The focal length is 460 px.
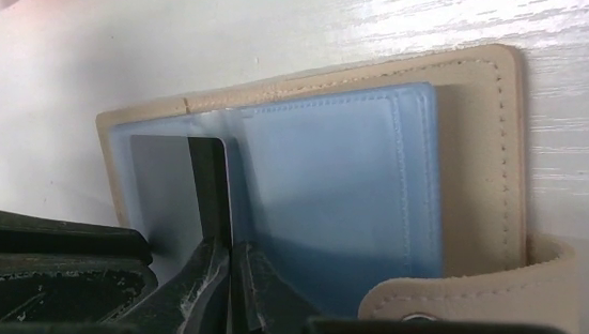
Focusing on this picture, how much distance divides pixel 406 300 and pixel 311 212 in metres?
0.04

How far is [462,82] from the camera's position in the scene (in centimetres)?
10.6

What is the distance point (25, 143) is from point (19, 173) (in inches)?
1.00

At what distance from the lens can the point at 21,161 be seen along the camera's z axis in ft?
0.84

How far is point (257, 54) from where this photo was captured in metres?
0.14

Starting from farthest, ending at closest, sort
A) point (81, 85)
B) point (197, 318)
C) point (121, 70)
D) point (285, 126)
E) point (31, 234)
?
point (81, 85)
point (121, 70)
point (31, 234)
point (285, 126)
point (197, 318)

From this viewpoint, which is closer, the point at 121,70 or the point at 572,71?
the point at 572,71

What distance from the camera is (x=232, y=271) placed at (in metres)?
0.13

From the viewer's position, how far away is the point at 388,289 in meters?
0.10

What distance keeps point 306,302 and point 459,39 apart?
67 millimetres

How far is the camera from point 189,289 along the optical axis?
9.5 cm

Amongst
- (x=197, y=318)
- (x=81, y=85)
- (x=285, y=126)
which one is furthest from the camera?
(x=81, y=85)

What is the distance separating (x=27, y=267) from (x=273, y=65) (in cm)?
10.1

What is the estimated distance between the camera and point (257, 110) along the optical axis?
13.6cm

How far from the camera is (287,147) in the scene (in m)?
0.13

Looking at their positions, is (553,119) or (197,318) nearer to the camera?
(197,318)

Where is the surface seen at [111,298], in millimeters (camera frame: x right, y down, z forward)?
(-64, 46, 154)

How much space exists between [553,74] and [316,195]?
5.8cm

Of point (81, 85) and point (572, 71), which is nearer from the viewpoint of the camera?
point (572, 71)

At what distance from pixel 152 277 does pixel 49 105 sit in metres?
0.12

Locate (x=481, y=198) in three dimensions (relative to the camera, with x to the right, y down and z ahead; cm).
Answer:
(4.1, 0.7, 10.7)

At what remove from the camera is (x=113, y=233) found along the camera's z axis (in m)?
0.17

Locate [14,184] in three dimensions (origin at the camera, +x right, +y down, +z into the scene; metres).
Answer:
(-0.177, 0.011, 0.272)
